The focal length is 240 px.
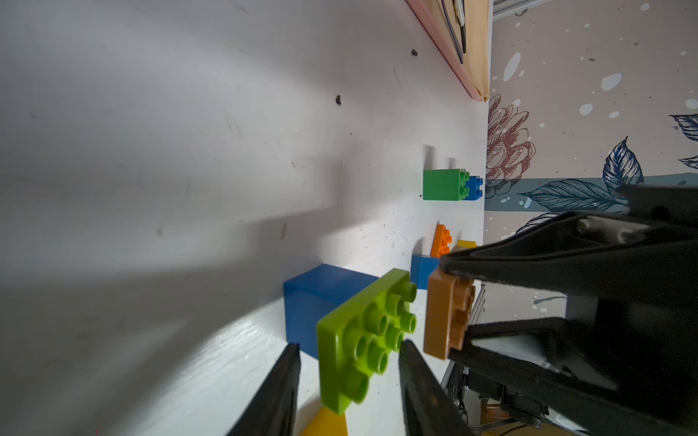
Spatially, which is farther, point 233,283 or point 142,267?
point 233,283

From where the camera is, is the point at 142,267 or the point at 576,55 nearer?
the point at 142,267

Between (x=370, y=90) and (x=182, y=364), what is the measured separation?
17.9 cm

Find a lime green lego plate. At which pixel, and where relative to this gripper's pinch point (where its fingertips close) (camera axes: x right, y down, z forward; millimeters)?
[362, 340], offset (5, -6, -5)

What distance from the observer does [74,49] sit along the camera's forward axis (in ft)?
0.20

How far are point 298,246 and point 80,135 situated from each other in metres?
0.09

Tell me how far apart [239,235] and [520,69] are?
32.39 inches

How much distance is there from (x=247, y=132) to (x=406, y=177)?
0.555 ft

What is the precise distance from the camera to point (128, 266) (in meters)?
0.07

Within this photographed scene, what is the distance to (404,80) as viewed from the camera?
0.730 feet

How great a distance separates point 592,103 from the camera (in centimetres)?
57.3

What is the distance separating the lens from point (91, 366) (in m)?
0.07

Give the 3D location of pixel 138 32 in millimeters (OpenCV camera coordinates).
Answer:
(-62, -50, 72)

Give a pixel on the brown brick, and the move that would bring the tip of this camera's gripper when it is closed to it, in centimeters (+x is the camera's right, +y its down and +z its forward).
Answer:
[448, 317], offset (4.3, -0.9, 1.0)

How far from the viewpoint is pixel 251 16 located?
10.0cm

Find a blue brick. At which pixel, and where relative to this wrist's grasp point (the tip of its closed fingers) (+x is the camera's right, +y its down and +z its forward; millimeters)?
(317, 298), offset (-14, -13, 18)

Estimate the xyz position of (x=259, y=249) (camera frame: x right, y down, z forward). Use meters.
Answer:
(-0.040, 0.015, 0.111)

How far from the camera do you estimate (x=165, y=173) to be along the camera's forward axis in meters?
0.08

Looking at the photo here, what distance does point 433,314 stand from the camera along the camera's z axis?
0.354ft

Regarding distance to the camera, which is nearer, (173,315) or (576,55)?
(173,315)
